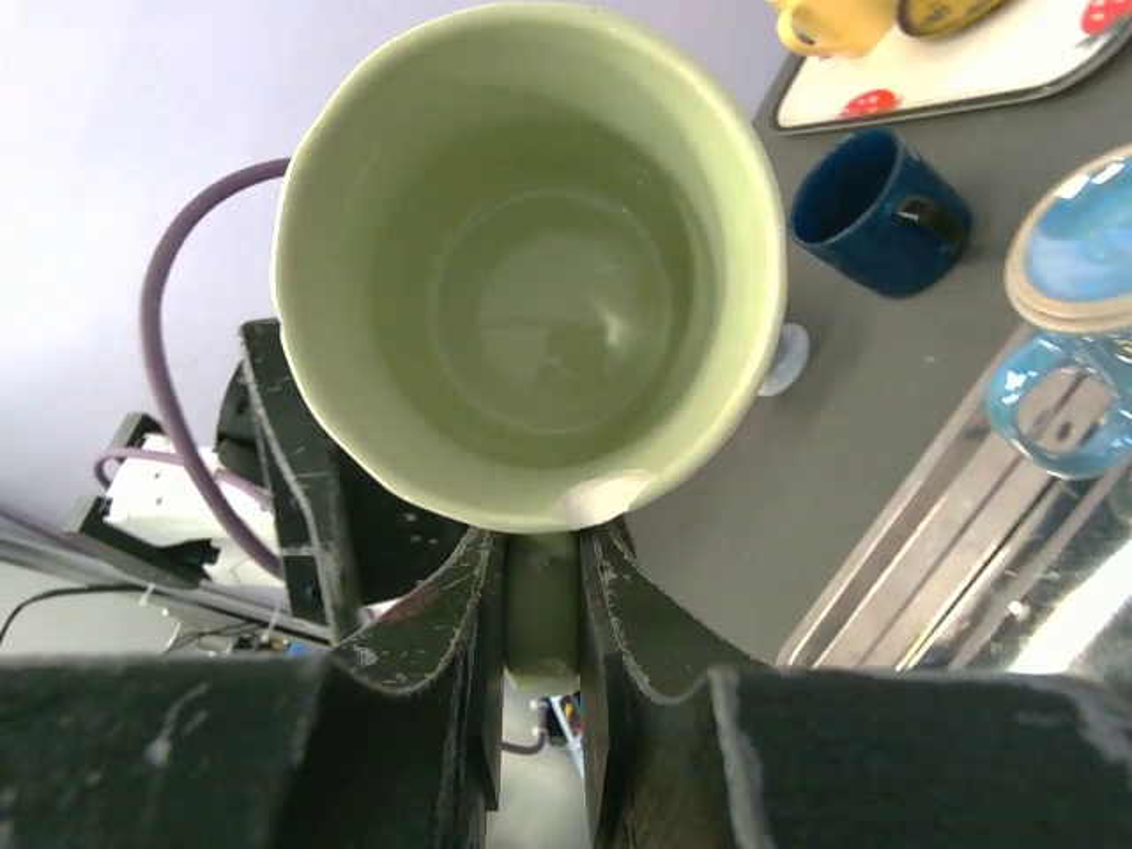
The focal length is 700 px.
Question: Which horizontal direction in the camera image points from the dark blue mug seen at <874, 213> toward the pale green mug seen at <527, 273>: left or right?
Answer: left

Question: From the camera's view, which of the two is not the leftmost: the pale green mug seen at <527, 273> or the dark blue mug seen at <874, 213>?
Answer: the dark blue mug

Question: If the camera may only move in a straight line, which of the pale green mug seen at <527, 273> or the handle seen at <1044, 354> is the shorter trip to bump?
Answer: the pale green mug

Question: Placing a thin print of this photo face up on a lightbox and looking down, which side would the handle seen at <1044, 354> appear on: right or left?
Answer: right

